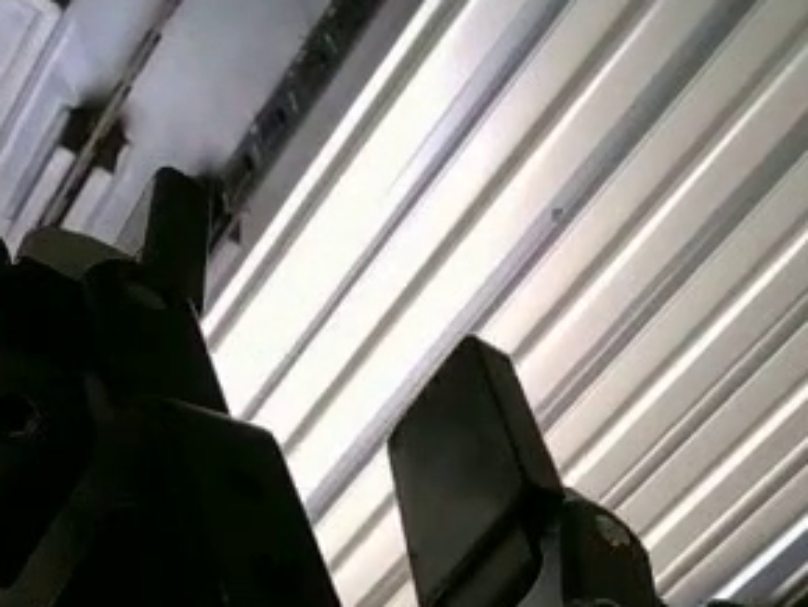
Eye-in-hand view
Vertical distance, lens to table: 10.7 inches
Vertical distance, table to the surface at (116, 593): 8.2 inches
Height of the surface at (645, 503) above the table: 0.0 inches
